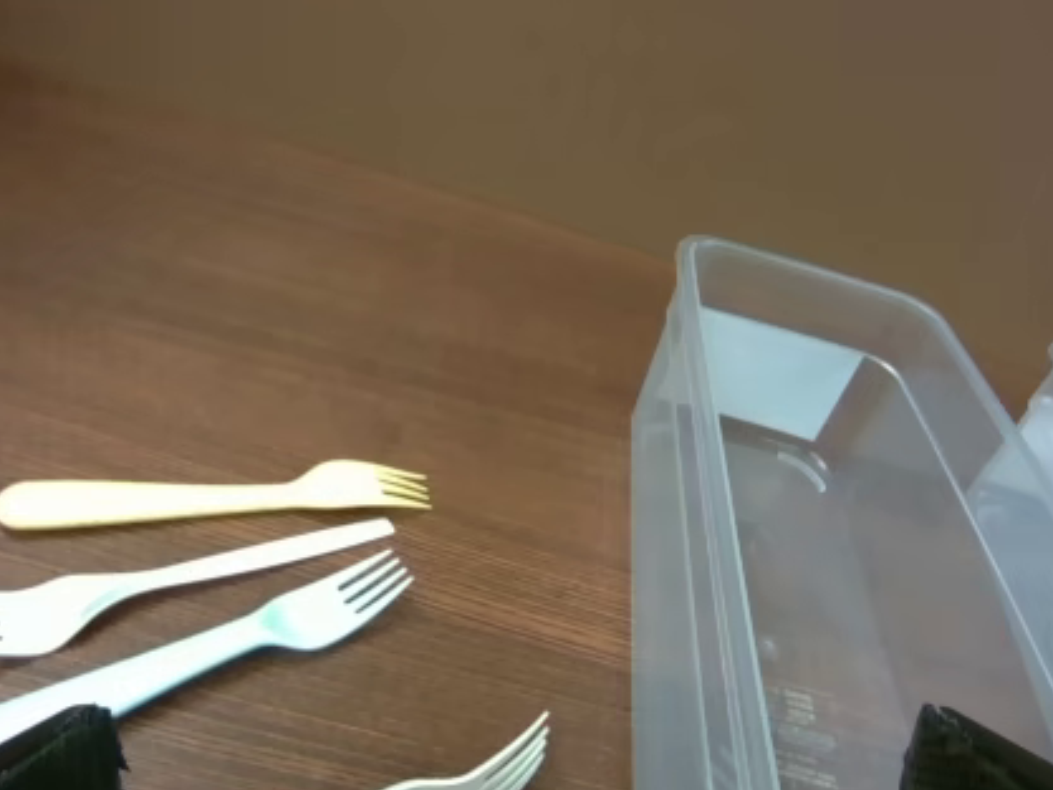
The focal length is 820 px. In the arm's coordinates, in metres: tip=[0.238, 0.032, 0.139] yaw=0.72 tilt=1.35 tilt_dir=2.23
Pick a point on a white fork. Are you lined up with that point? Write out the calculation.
White fork: at (309, 617)
Going straight down, the gripper lands: below the image
Offset right in the image ≈ -0.034 m
Offset up in the image ≈ 0.134 m
Image right, in the arm's axes = (cos(yaw), sin(yaw)) = (cos(0.72), sin(0.72)) = (0.752, 0.659)
Image up, in the arm's axes = (-sin(yaw), cos(yaw)) = (-0.659, 0.752)
Move = offset right · image right + offset up · image up = -0.034 · (0.752, 0.659) + 0.134 · (-0.659, 0.752) = (-0.114, 0.078) m
Goal = tip + move = (0.238, 0.032) + (-0.114, 0.078) = (0.124, 0.110) m
Length of the move = √((-0.114)² + 0.078²) = 0.138 m
Lined up (within 0.02 m)? 0.138 ≥ 0.02, so no
